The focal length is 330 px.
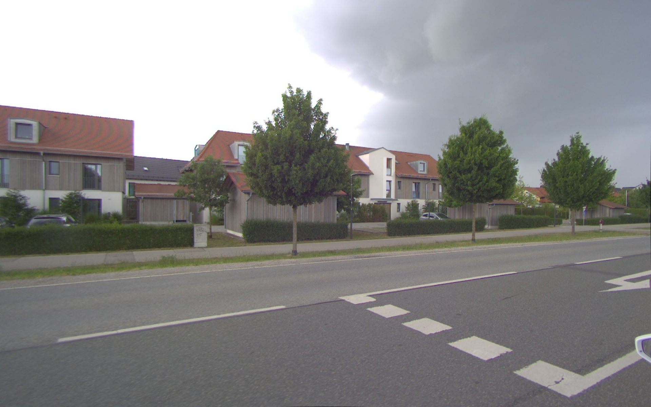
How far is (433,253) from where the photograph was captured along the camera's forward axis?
11.0m

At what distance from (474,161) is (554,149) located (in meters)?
13.7

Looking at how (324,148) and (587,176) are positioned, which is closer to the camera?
(324,148)

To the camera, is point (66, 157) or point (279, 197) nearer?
point (279, 197)

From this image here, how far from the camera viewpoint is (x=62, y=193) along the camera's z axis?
89.8ft

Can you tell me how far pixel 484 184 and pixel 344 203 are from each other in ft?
32.9

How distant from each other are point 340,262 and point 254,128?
716 centimetres

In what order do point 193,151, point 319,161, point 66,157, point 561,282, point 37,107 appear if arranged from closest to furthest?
point 561,282 < point 319,161 < point 66,157 < point 37,107 < point 193,151

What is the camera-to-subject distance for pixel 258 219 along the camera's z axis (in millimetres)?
19300

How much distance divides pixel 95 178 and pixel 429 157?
44490 mm

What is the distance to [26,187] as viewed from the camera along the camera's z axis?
86.1ft

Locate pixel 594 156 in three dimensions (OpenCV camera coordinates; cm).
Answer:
(1977, -354, 2478)

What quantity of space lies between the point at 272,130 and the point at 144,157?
56171 mm

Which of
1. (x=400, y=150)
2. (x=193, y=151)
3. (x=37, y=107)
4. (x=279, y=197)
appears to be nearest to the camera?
(x=279, y=197)

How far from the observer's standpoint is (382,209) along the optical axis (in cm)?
4073

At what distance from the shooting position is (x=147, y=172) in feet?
185

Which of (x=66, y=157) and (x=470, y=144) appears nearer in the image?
(x=470, y=144)

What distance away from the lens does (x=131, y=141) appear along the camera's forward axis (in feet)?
101

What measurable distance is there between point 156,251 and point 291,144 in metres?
7.69

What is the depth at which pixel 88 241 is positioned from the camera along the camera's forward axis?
1527 cm

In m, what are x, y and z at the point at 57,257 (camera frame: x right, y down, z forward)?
(-10.17, 1.87, 12.57)

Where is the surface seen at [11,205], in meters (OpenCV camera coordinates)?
(-22.74, -0.04, 23.94)

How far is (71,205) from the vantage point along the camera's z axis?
25572 millimetres
